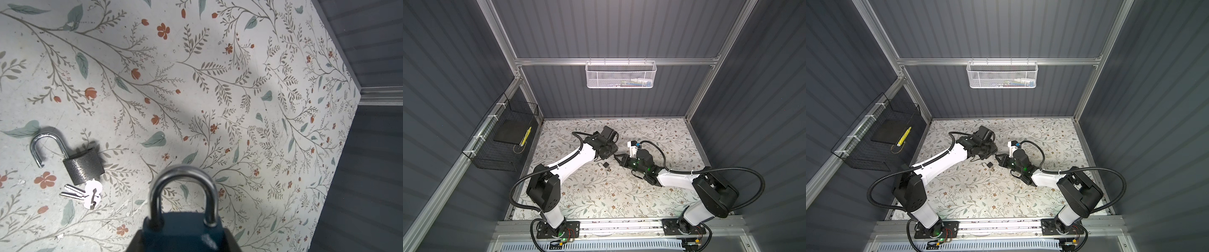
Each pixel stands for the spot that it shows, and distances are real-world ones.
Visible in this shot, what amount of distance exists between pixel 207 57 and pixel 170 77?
6.5 centimetres

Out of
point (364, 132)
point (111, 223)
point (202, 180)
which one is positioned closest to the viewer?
point (202, 180)

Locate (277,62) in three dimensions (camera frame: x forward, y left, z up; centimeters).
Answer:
(35.7, -13.7, 10.8)

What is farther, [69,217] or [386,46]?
[386,46]

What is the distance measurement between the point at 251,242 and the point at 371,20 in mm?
509

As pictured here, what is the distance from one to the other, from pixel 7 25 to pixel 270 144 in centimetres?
39.5

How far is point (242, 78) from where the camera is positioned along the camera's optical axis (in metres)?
0.309

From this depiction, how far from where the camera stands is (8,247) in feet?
0.491

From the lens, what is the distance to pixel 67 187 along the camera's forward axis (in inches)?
6.89

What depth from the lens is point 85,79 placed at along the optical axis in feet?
0.582

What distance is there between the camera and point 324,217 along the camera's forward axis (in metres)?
0.586

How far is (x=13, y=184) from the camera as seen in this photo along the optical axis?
149 mm

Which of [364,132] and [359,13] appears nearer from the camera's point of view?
[359,13]

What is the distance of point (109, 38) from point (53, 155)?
0.127m

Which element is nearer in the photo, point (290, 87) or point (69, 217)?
point (69, 217)

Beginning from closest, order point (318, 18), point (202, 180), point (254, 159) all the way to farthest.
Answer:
point (202, 180), point (254, 159), point (318, 18)

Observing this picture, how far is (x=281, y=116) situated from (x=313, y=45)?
6.35 inches

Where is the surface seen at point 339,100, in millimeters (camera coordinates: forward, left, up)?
(523, -354, 60)

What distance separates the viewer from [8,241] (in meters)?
0.149

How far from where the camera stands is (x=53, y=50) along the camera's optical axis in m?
0.159

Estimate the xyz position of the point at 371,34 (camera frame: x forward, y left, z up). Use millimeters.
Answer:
(475, -383, 193)

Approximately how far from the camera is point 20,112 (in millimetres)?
148

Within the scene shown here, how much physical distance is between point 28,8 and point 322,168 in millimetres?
628
